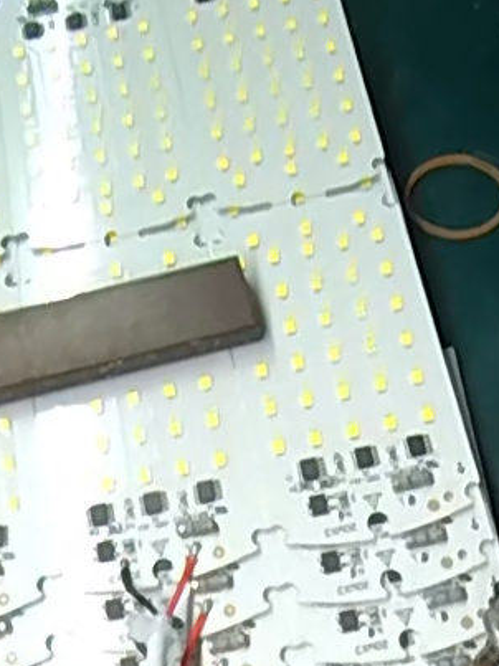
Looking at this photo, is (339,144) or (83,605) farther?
(339,144)

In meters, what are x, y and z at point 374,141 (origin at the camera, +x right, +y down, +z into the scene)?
(0.033, -0.051, 0.251)

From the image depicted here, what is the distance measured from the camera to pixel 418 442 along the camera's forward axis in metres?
0.22

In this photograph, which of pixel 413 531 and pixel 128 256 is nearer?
pixel 413 531

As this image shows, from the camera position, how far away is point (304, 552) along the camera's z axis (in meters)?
0.21

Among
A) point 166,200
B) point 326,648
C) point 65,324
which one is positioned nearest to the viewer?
point 326,648

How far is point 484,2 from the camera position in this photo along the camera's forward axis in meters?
0.33

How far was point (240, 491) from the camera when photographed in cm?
21.5

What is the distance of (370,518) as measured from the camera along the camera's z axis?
0.690 ft

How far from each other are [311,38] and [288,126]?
0.03m

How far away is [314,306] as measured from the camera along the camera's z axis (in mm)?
233

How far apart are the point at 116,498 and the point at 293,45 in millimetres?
135

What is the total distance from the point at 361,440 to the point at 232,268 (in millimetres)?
52

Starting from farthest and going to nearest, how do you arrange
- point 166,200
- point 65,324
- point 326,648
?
point 166,200, point 65,324, point 326,648

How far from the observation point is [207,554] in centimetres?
21.0

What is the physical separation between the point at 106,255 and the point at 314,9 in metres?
0.09

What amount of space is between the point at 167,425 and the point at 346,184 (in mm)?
79

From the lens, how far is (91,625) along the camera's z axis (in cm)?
20.8

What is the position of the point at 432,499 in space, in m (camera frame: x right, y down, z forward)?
(0.042, 0.038, 0.210)

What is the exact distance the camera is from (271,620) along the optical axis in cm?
20.6

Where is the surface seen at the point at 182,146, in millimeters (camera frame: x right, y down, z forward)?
(-18, -50, 255)

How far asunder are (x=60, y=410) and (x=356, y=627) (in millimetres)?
87

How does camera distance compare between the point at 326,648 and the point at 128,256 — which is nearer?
the point at 326,648
